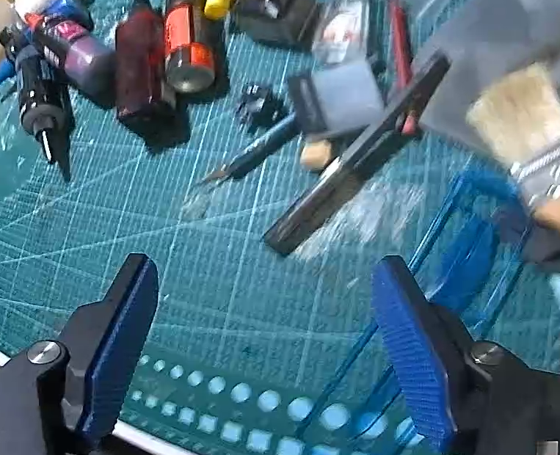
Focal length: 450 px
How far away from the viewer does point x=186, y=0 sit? Around 11.7in.
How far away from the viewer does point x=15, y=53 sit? Around 14.0in.
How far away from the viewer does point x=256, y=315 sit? Around 10.0in.
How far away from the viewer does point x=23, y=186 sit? Around 13.9in.
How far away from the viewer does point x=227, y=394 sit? Around 9.8in.
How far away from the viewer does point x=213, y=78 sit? Around 11.7in.
